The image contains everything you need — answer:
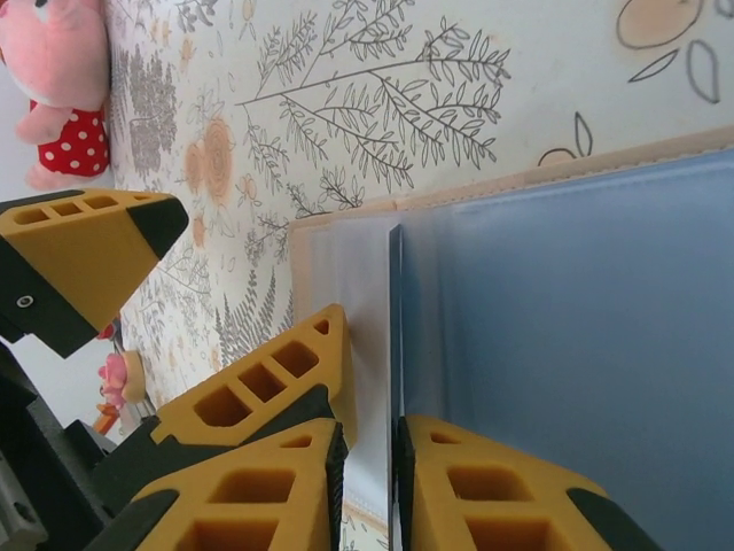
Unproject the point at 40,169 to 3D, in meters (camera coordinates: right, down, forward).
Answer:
(-0.342, -0.110, 0.468)

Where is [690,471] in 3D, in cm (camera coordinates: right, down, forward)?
(5.6, 3.4, 7.7)

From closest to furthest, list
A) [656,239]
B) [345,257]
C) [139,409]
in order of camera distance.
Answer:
[656,239]
[345,257]
[139,409]

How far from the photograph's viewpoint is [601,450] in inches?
3.53

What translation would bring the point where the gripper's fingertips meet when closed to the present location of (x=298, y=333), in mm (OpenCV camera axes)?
(-20, -18, 33)

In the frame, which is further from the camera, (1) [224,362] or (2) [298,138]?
(1) [224,362]

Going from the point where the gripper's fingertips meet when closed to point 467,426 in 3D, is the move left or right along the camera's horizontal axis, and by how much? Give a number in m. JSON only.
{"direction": "right", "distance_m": 0.025}

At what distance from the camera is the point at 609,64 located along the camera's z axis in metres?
0.082

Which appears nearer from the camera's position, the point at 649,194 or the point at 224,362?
the point at 649,194

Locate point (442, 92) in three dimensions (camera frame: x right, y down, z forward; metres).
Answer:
(0.019, -0.046, 0.114)

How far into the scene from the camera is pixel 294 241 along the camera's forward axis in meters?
0.184

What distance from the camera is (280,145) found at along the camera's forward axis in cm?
18.5

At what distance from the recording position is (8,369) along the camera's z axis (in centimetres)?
12.5

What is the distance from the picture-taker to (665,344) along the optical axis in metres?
0.079

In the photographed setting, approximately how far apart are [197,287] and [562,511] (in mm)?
275

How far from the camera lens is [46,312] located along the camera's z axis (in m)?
0.169

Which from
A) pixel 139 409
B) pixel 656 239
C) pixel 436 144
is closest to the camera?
pixel 656 239

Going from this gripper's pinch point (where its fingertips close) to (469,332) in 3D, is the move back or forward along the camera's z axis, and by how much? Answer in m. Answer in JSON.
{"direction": "forward", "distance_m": 0.021}

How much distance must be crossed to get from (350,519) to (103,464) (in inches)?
4.23

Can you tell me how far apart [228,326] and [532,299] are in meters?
0.197

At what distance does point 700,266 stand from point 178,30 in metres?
0.302

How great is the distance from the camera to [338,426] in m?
0.085

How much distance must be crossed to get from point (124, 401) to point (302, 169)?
1.434 feet

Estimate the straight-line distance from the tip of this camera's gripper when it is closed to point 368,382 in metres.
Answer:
0.057

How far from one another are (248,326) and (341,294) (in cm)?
9.3

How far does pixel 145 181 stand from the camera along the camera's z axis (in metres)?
0.386

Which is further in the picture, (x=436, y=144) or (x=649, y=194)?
(x=436, y=144)
